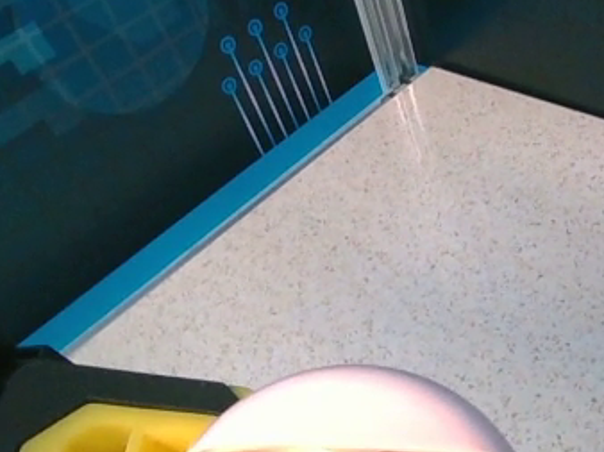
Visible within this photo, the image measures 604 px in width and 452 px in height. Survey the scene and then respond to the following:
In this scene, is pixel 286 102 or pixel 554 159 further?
pixel 286 102

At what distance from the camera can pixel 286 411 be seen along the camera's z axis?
0.092 meters

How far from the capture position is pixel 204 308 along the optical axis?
670mm

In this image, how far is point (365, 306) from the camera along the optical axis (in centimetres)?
60.5

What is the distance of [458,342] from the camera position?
1.788 ft

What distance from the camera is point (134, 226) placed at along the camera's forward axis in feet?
2.518

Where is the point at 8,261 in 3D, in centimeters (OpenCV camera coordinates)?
(-27.2, 3.4, 70.0)

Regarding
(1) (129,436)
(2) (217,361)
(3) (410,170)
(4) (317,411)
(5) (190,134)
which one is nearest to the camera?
(4) (317,411)

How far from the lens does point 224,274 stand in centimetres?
69.6

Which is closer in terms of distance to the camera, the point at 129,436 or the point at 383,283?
the point at 129,436

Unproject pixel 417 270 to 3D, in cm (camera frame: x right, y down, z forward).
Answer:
(10.2, 4.0, 61.4)

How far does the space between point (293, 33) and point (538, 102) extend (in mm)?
284

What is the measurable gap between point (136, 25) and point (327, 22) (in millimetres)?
233

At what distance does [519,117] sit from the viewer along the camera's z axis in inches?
28.45

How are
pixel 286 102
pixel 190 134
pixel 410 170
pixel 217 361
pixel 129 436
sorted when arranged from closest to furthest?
pixel 129 436 < pixel 217 361 < pixel 410 170 < pixel 190 134 < pixel 286 102

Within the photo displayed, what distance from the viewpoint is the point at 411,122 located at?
30.63 inches

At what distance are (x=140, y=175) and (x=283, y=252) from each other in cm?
17.6

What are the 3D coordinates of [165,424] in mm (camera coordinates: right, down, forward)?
(-22, 32, 118)

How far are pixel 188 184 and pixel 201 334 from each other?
8.10 inches

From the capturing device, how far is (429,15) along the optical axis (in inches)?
31.71

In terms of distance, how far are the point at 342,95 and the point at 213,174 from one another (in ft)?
0.639

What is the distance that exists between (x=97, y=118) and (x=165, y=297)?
182 millimetres

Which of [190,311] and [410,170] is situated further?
[410,170]
